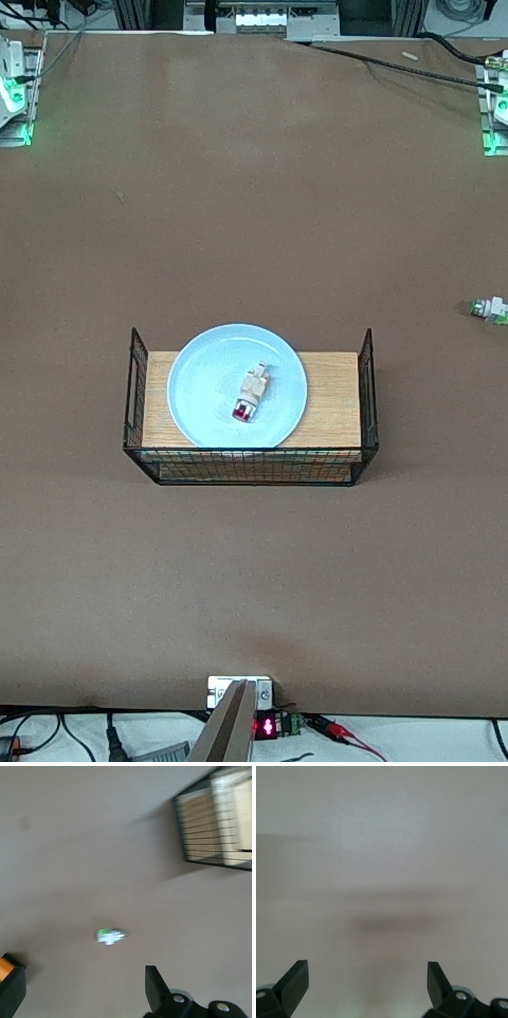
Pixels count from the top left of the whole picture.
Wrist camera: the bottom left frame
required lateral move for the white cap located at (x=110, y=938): right
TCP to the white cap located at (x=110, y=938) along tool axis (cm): 34
